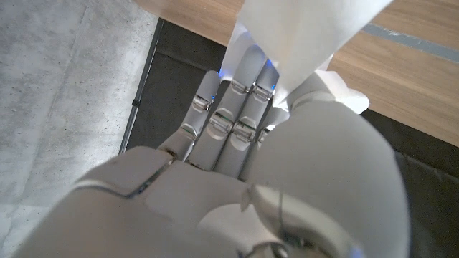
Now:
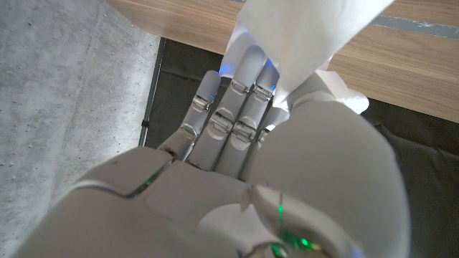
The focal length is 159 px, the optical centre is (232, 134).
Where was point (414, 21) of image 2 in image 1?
[385, 29]
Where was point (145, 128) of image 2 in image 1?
[136, 108]
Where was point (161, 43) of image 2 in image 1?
[158, 24]
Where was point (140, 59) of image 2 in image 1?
[135, 37]
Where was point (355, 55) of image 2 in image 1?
[337, 56]
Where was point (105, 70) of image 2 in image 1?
[99, 43]
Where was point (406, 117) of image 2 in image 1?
[380, 122]
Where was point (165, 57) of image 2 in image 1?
[161, 39]
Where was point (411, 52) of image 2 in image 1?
[383, 59]
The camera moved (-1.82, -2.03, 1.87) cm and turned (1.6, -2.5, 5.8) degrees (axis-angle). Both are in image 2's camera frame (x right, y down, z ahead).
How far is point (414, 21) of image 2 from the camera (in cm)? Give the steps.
Match in image 1: (385, 29)
Lens distortion: small, but non-square pixels can throw off triangulation
Depth by eye: about 19.4 cm
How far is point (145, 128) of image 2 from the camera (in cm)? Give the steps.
Match in image 1: (136, 108)
Lens distortion: small
Corrected for the turn = (136, 108) rotated by (-1.6, 2.5, -5.8) degrees = (144, 122)
Parallax in y = 122 - 128 = -6 px, too small to triangulate
Depth by eye: about 67.8 cm
